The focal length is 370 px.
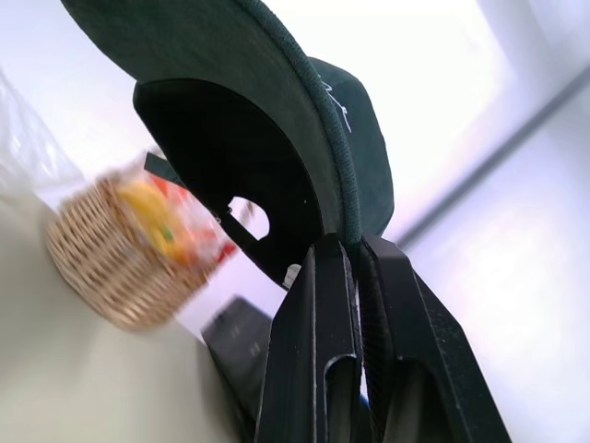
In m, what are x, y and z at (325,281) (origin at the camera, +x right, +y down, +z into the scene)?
(0.007, 0.012, 0.072)

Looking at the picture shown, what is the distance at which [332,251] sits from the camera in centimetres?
8.2

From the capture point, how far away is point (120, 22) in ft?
0.421

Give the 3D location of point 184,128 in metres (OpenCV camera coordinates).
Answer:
(-0.055, -0.048, 0.188)

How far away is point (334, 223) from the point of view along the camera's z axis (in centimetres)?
9.6

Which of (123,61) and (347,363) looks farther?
(123,61)

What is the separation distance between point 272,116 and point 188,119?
0.081 meters

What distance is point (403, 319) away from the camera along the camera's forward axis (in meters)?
0.064

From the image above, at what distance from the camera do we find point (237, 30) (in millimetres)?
90

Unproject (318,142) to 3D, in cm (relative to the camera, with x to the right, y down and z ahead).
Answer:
(0.7, -1.9, 9.1)

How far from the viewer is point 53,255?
376 millimetres

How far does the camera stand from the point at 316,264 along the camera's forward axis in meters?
0.078

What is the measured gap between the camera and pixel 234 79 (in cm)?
12.0

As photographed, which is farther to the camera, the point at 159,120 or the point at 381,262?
the point at 159,120

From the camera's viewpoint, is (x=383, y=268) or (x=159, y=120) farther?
(x=159, y=120)

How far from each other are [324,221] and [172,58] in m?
0.086

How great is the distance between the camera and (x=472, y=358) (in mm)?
61

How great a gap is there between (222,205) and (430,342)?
18.5 centimetres

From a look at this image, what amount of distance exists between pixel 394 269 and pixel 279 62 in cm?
5.4

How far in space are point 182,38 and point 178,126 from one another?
0.072 m
